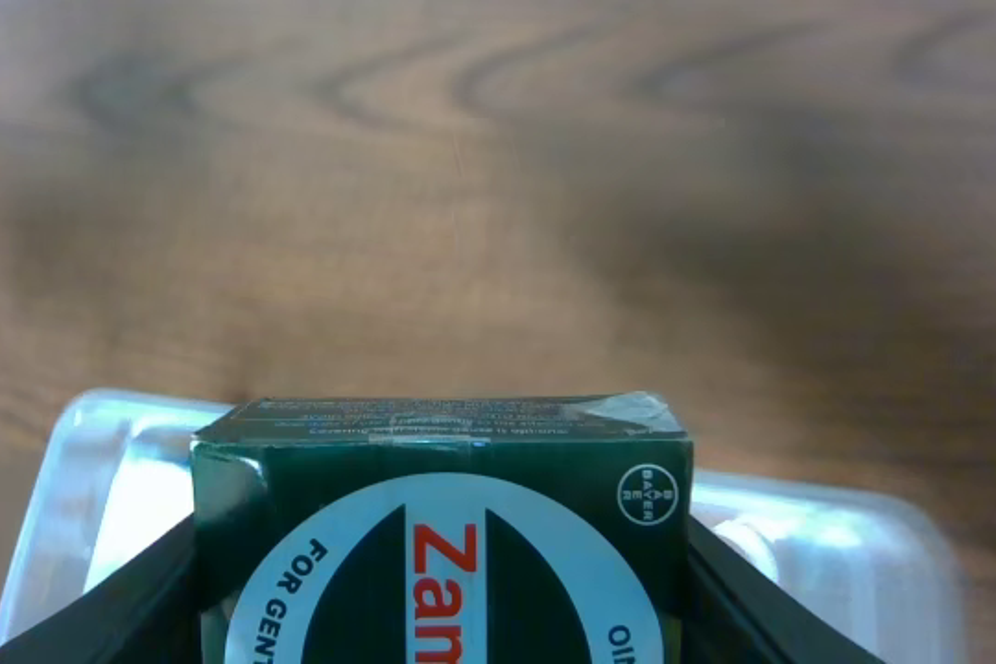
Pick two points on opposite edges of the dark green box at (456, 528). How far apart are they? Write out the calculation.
Actual size ≈ 6.0 cm
Edge pixels: (198, 528), (685, 528)
Apparent size = 685 − 198 = 487 px
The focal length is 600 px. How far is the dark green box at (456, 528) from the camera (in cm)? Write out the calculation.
Distance = focal length × actual size / apparent size = 600 × 6.0 / 487 = 7.4 cm
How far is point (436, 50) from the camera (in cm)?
37.3
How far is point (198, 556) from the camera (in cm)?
7.4
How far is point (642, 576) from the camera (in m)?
0.073
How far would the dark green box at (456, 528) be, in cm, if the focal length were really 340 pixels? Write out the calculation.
Distance = focal length × actual size / apparent size = 340 × 6.0 / 487 = 4.2 cm
